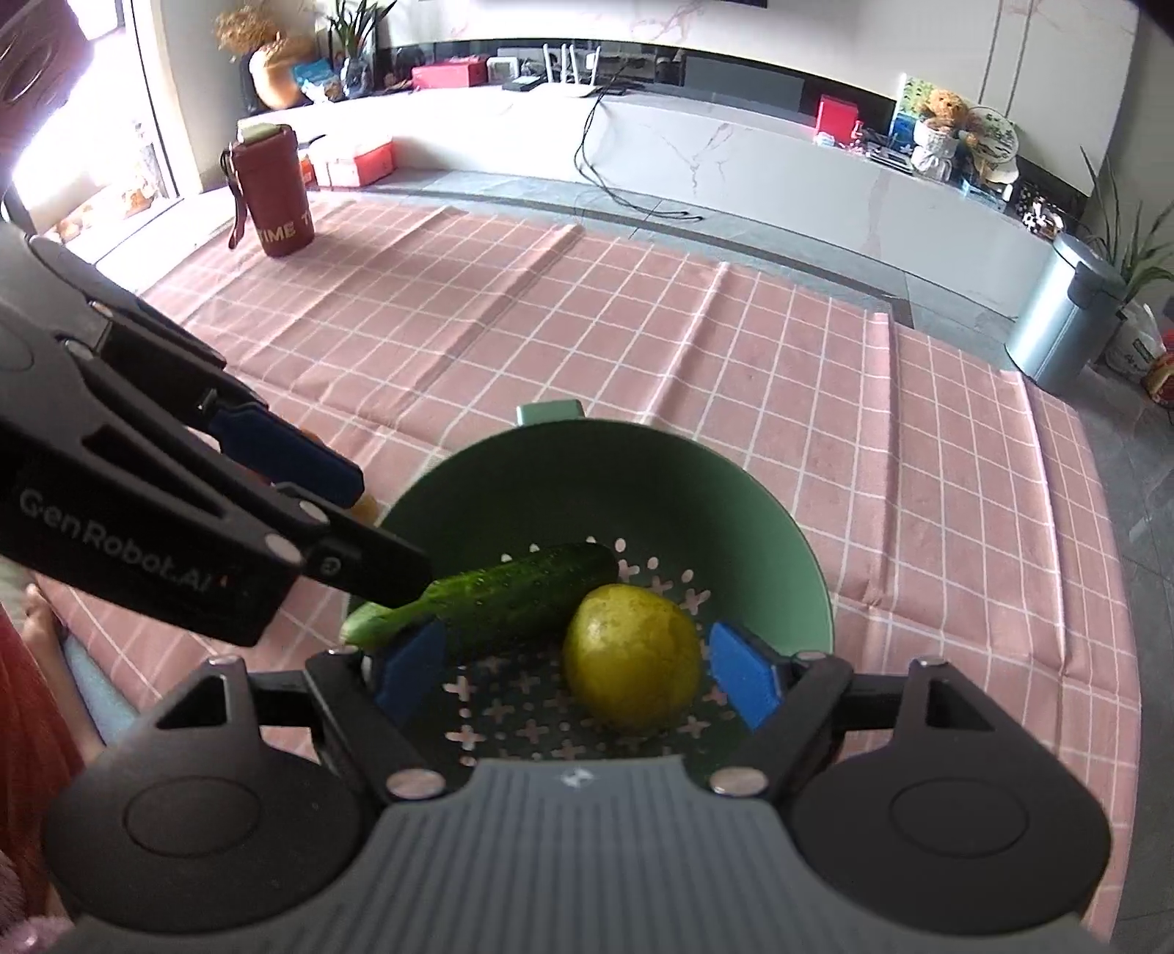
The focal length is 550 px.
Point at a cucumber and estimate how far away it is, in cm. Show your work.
Pixel: (503, 607)
Edge pixels: (471, 571), (495, 653)
Span in the image = sqrt((495 - 471)**2 + (653 - 571)**2) = 85 px
Real span ~ 3.6 cm
Distance from the camera = focal length * real span / span in the image = 550 * 3.6 / 85 = 23.3 cm
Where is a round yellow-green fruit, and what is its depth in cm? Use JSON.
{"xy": [633, 647], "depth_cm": 22.0}
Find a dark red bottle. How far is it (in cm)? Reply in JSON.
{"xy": [263, 170], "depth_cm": 46.7}
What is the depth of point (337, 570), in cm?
12.1
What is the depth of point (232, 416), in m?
0.139
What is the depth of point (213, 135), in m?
1.833
